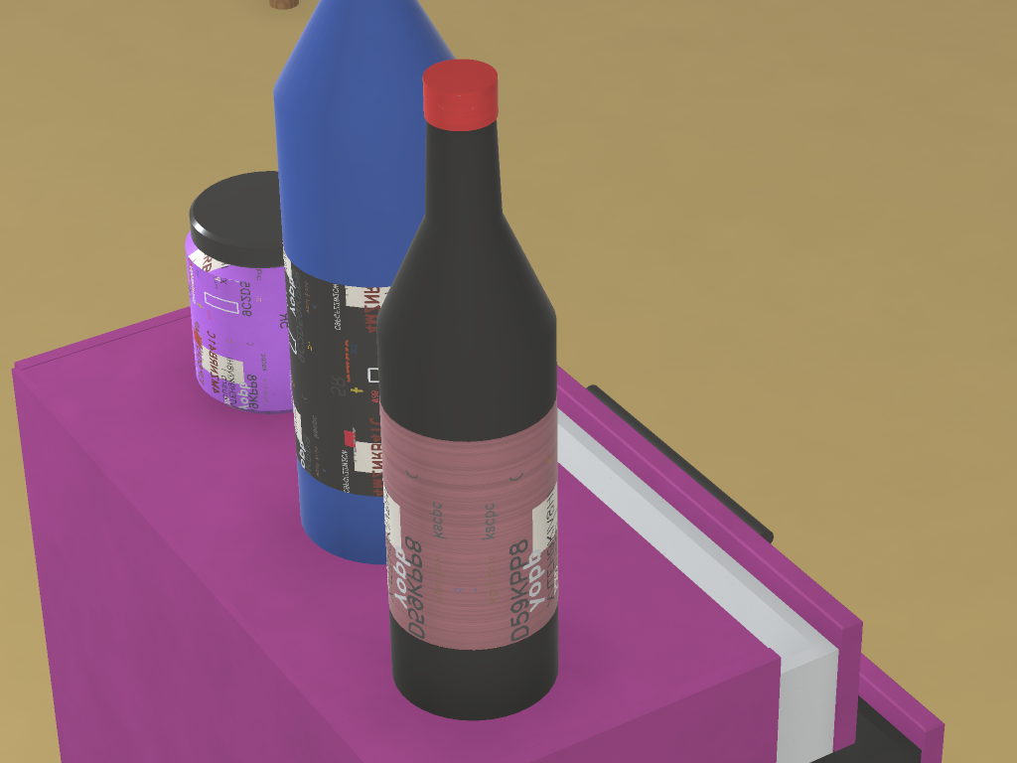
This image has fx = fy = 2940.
Figure out the depth difference between the spot at pixel x=995, y=392 and the closer bottle at x=469, y=430
Tell me briefly.
About 3.1 ft.
how far away is the spot at pixel x=500, y=433 from the camera in this shot
Answer in a sentence.
I'd say 4.0 ft.
Now determine: the spot at pixel x=884, y=691 or the spot at pixel x=873, y=655, which is farther from the camera? Tell me briefly.
The spot at pixel x=873, y=655, by depth.
